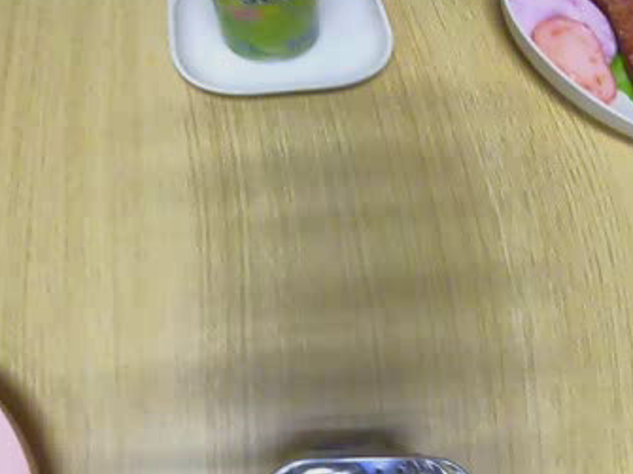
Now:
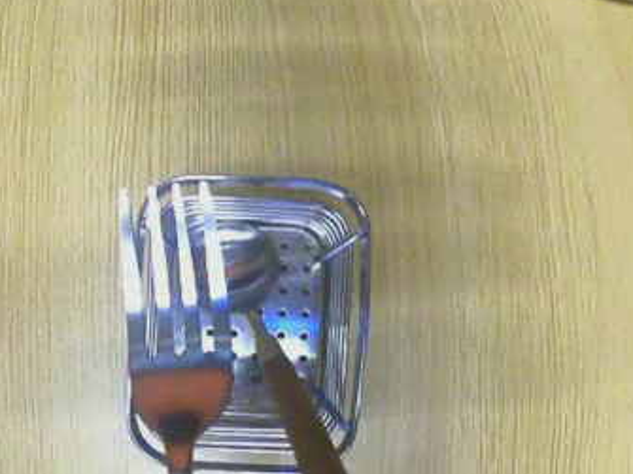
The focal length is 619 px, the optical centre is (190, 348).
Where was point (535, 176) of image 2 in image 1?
[608, 366]
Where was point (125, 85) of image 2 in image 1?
[215, 300]
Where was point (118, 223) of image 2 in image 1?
[215, 450]
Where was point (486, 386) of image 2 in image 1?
out of view
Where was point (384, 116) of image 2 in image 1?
[467, 322]
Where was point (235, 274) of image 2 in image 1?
out of view
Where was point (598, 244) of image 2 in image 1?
out of view
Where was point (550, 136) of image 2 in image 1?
[621, 322]
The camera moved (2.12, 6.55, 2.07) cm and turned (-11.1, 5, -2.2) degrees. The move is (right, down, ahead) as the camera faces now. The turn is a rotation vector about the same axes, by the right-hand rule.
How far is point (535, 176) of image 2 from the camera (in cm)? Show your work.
Same point in image 1: (608, 366)
Lens distortion: too large to triangulate
Depth by eye ≈ 27.3 cm
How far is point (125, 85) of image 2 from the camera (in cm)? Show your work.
Same point in image 1: (215, 300)
Lens distortion: too large to triangulate
Depth by eye ≈ 29.6 cm
